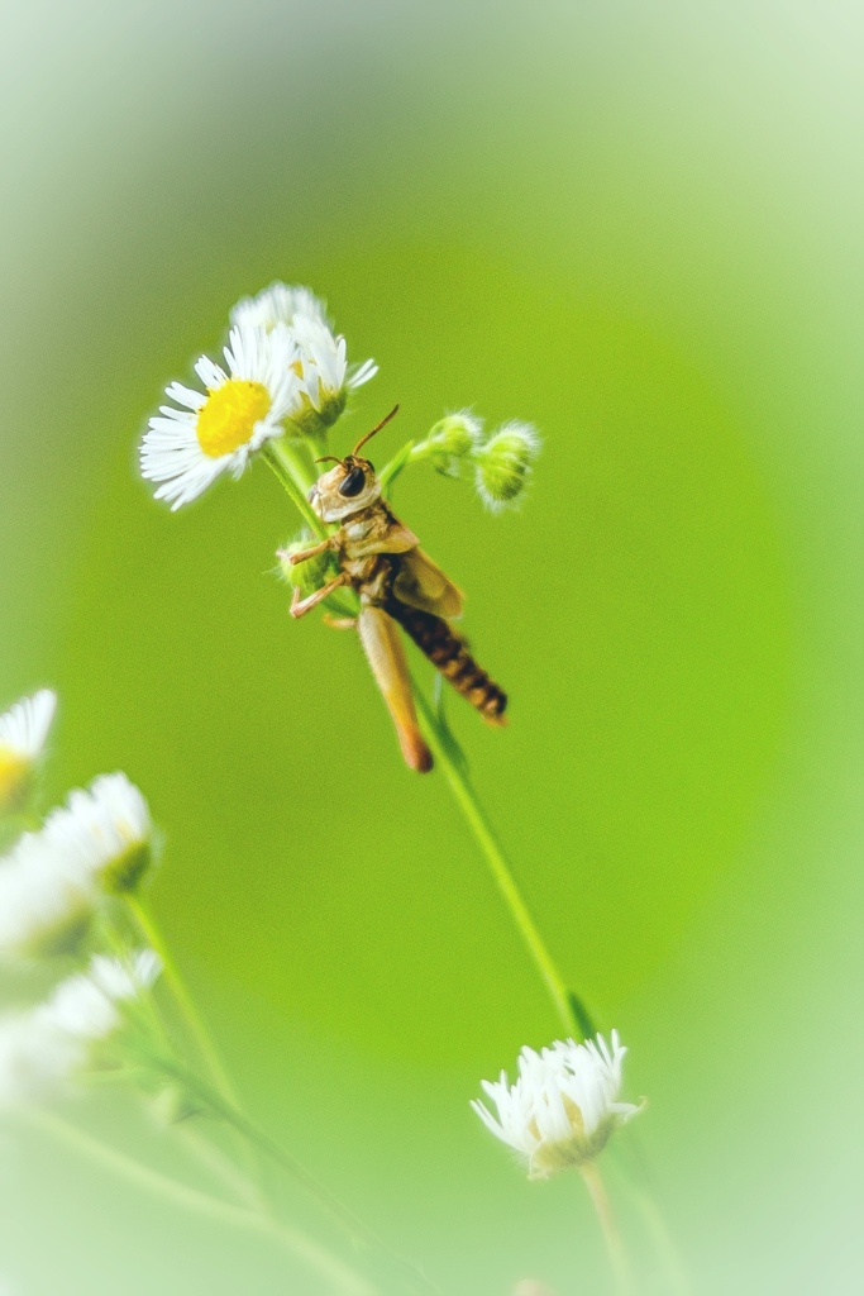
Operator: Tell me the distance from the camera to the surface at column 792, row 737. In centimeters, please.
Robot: 9.3
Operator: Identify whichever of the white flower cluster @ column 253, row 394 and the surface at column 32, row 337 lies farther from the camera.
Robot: surface at column 32, row 337
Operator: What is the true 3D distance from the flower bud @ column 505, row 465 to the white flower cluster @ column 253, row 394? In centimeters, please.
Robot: 1.5
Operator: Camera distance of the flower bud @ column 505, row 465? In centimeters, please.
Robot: 7.4
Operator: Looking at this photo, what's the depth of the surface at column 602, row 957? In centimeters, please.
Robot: 8.8
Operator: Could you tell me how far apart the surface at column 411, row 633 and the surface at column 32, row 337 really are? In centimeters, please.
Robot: 4.1
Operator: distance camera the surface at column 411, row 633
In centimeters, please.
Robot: 7.8
